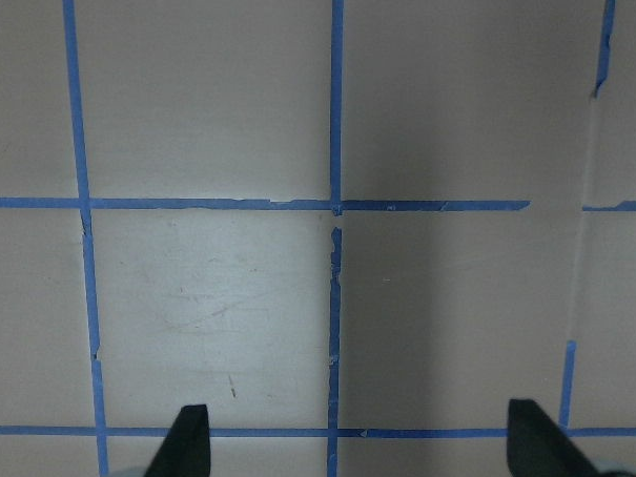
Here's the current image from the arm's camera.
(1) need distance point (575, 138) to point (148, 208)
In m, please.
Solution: ~0.411 metres.
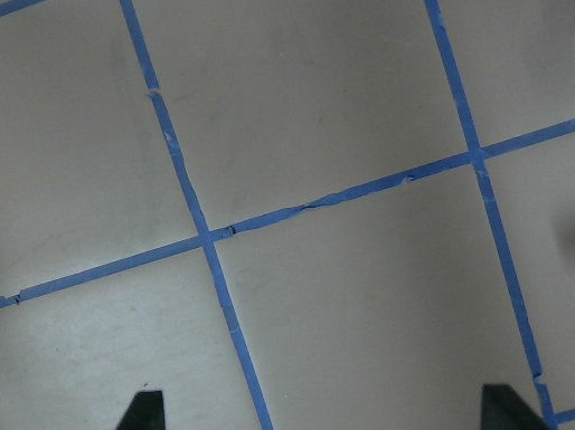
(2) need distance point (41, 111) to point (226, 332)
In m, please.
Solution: ~0.250 metres.
